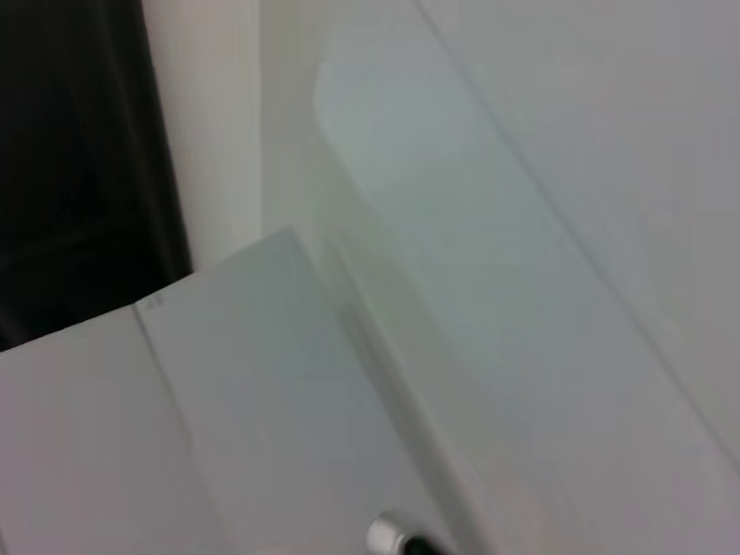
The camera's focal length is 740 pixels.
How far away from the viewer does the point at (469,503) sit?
Around 47.0 in.
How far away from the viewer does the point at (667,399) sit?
Around 25.2 in.
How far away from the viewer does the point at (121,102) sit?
Around 92.0 in.
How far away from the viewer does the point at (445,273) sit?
Around 37.3 in.
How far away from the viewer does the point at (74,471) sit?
Around 53.0 in.
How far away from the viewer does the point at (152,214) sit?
Around 115.5 in.
